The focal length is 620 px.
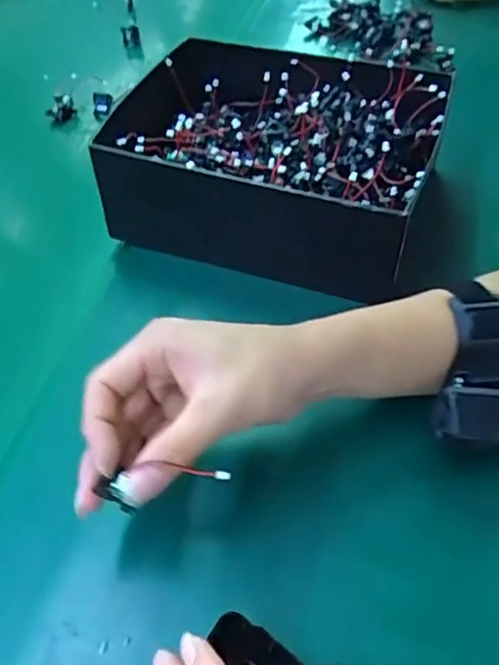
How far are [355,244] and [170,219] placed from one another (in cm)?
13.8

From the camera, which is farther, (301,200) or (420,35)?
(420,35)

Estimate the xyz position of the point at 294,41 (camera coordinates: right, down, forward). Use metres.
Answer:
(0.054, -0.355, 0.774)

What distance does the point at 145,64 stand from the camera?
77.2 centimetres

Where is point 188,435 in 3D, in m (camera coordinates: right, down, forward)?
(-0.029, 0.049, 0.298)

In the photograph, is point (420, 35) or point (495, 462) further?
point (420, 35)

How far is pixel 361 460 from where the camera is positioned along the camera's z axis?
37.1 centimetres

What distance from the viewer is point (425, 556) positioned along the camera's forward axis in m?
0.345

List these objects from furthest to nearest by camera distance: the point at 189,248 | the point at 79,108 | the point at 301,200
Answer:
the point at 79,108 → the point at 189,248 → the point at 301,200

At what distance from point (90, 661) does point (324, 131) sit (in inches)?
14.99

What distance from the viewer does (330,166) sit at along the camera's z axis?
18.40 inches

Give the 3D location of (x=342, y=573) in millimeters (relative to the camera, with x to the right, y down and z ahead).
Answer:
(51, 131, 339)

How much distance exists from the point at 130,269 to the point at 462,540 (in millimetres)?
337

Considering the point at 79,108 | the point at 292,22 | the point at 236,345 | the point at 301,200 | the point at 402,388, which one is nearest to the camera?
the point at 236,345

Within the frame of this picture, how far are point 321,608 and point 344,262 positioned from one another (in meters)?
0.227

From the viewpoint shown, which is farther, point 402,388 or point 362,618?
point 402,388

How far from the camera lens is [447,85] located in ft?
1.640

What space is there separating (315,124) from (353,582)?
328mm

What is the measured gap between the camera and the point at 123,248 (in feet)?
1.718

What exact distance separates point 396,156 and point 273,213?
0.114 m

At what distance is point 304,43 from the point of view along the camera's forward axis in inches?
30.21

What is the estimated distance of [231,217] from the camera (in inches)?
17.38

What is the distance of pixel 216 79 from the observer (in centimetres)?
56.2
